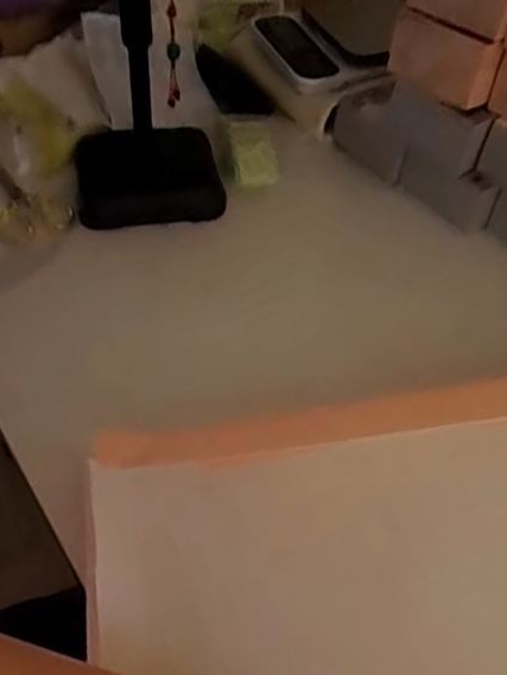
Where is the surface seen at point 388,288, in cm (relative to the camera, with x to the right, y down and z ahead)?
(10.8, -3.9, 53.1)

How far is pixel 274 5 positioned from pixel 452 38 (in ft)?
0.811

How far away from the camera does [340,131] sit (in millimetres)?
603

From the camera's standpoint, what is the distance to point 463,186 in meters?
0.530

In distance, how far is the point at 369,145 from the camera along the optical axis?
58.7 cm

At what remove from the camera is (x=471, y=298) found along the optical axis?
1.754 ft

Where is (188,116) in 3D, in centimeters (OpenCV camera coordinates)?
(-6.7, -22.5, 66.4)

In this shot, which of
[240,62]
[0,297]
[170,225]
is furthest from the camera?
[240,62]

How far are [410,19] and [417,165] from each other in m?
0.120

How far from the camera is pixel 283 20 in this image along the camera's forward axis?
0.646 m

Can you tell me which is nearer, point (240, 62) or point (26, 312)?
point (26, 312)

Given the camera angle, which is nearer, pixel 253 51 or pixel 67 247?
pixel 67 247

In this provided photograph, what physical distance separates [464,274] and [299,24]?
0.305 metres

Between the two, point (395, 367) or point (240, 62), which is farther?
point (240, 62)

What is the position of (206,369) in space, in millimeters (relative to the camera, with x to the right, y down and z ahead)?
(-37, 25, 512)

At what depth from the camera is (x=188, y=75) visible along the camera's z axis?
25.16 inches

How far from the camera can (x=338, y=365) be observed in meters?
0.510

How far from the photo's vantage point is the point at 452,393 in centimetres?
40.6

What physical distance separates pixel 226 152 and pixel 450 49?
0.617ft

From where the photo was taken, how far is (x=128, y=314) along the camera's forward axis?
0.512 m

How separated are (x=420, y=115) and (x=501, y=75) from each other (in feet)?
0.236

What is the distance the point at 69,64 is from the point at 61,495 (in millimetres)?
375

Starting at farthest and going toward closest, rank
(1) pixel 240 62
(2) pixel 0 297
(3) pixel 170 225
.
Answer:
1. (1) pixel 240 62
2. (3) pixel 170 225
3. (2) pixel 0 297
